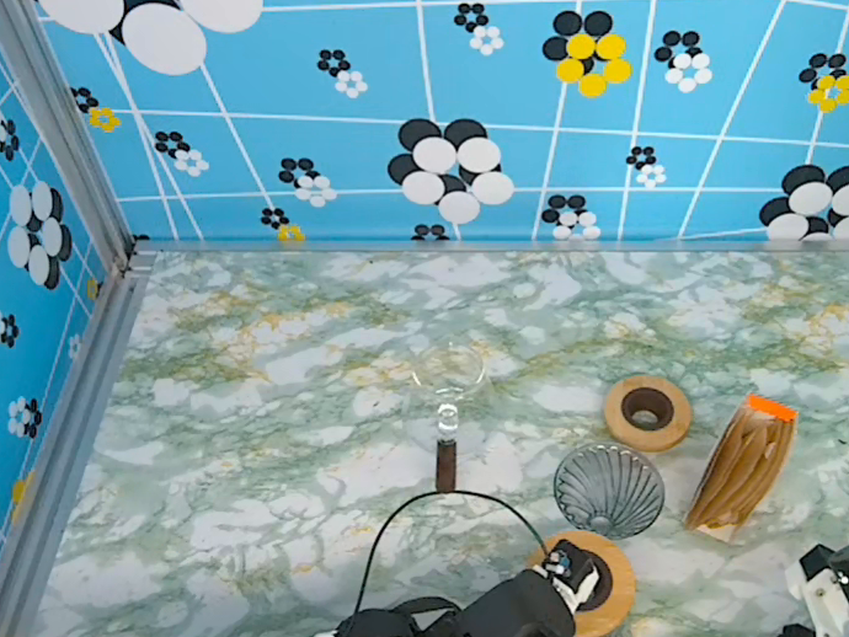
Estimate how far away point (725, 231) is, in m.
1.268
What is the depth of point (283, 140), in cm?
114.6
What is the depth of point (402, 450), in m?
1.028
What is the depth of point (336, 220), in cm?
124.2
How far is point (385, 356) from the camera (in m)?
1.120
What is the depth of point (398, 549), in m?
0.955
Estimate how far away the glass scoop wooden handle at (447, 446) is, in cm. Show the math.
Edge pixels: (447, 401), (447, 492)
Physical span ≈ 10.0 cm
Span in pixels = 492 - 401 = 91 px
Focal length ≈ 910 px
Depth = focal length · physical span / span in pixels = 910 · 10.0 / 91 = 100.0 cm
